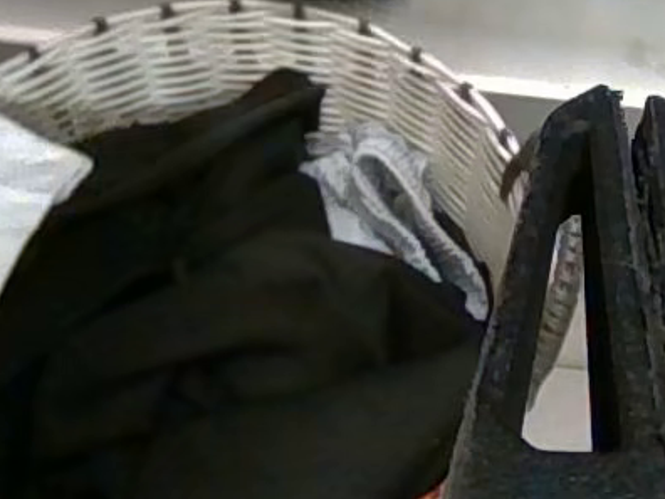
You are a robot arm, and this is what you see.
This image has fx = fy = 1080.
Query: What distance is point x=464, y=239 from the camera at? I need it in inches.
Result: Looks like 26.1 inches.
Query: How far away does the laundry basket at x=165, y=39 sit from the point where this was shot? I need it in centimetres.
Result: The depth is 67.2 centimetres.
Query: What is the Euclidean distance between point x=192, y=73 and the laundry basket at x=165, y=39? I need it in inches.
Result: Looks like 1.1 inches.
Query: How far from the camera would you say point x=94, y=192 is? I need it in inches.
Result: That's 24.7 inches.
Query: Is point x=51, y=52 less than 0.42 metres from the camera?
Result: no
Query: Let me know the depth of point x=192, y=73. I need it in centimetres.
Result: The depth is 68.8 centimetres.
